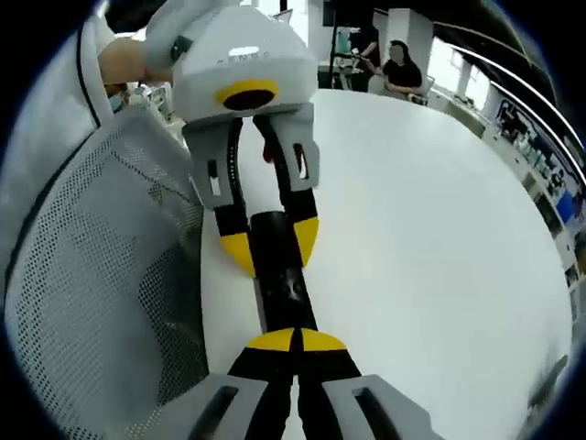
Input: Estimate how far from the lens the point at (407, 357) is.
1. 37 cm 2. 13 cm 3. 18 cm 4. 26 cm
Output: 2.
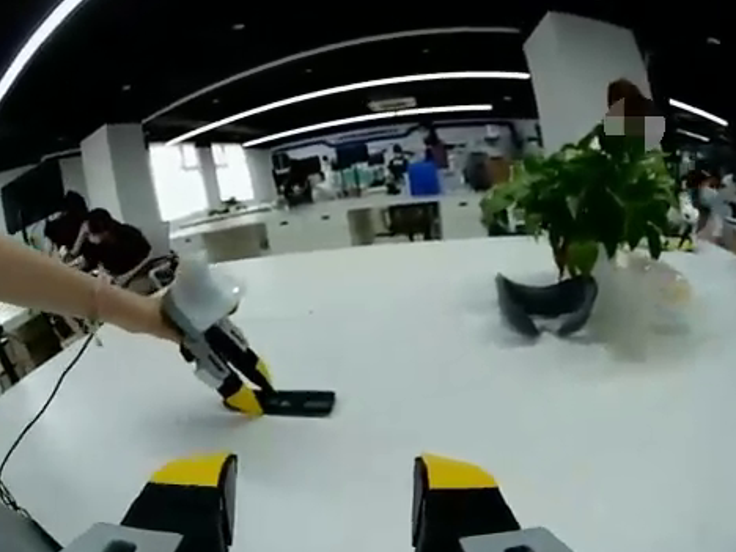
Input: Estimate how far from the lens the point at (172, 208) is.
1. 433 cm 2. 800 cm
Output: 1.
